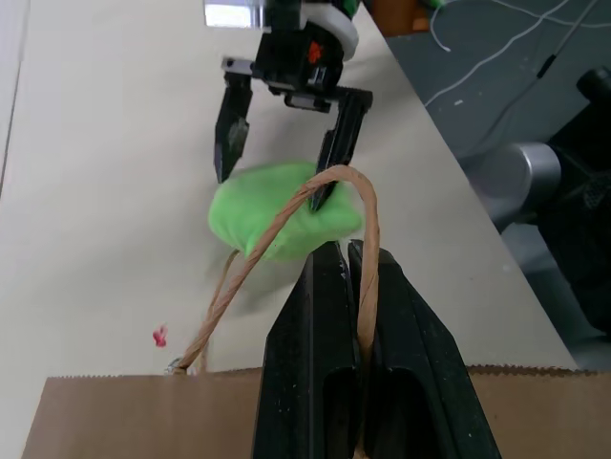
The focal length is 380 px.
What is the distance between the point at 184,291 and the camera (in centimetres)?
26.9

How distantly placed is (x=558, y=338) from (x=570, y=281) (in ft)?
0.705

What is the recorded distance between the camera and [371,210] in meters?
0.074

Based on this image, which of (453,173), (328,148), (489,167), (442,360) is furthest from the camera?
(489,167)

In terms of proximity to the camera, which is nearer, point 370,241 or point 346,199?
point 370,241

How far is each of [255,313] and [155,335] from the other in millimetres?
69

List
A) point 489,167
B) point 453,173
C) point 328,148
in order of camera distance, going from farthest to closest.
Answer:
point 489,167 > point 453,173 > point 328,148

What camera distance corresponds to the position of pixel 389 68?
0.363 m

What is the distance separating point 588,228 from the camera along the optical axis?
15.14 inches

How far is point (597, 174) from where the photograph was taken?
0.392 m

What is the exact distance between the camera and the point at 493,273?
0.852 ft

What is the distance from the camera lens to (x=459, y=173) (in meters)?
0.300

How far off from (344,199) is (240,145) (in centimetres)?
9.2

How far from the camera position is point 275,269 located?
0.897 ft

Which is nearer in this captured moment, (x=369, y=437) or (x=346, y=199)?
(x=369, y=437)

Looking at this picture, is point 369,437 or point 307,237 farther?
point 307,237

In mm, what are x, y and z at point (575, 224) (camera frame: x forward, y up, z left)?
(398, 7, -291)

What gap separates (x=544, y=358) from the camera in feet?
0.763

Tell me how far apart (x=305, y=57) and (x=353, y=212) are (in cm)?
9.9

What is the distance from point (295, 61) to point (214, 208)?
4.19 inches

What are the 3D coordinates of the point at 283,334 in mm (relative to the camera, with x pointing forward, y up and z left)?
(64, -18, 4)

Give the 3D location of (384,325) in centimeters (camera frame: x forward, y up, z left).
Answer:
(6.3, -1.6, -1.3)

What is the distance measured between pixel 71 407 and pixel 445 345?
0.399ft
